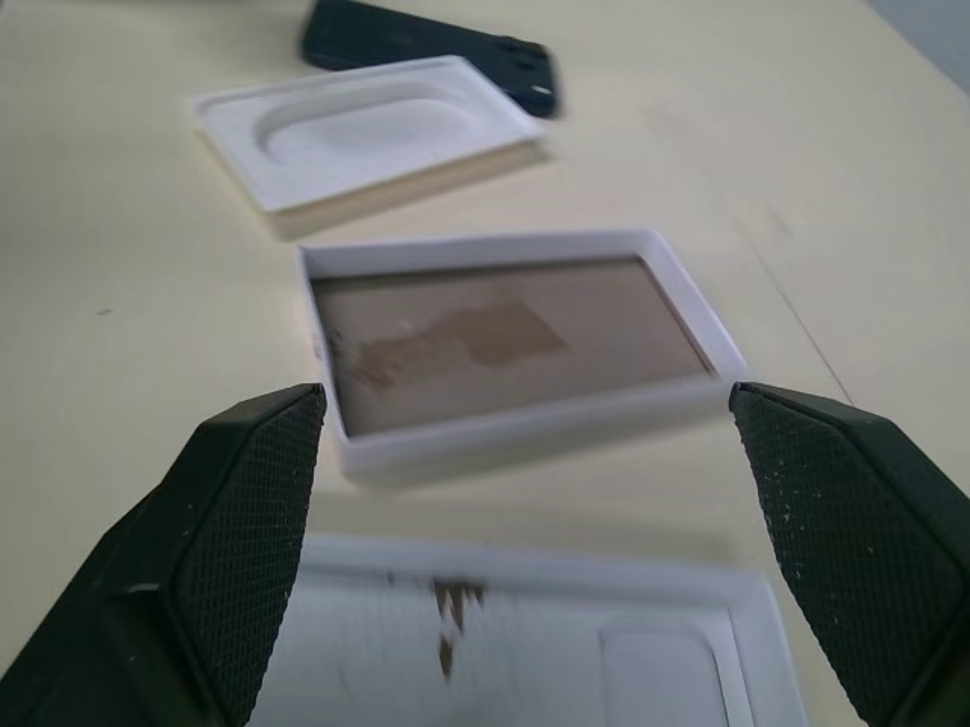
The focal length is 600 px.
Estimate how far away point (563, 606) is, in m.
0.195
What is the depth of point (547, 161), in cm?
35.7
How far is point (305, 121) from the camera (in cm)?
32.5
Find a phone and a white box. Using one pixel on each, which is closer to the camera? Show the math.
Phone: pixel (349, 34), depth ≈ 36.1 cm
White box: pixel (402, 253), depth ≈ 27.0 cm
Depths: 27.0 < 36.1
Closer: white box
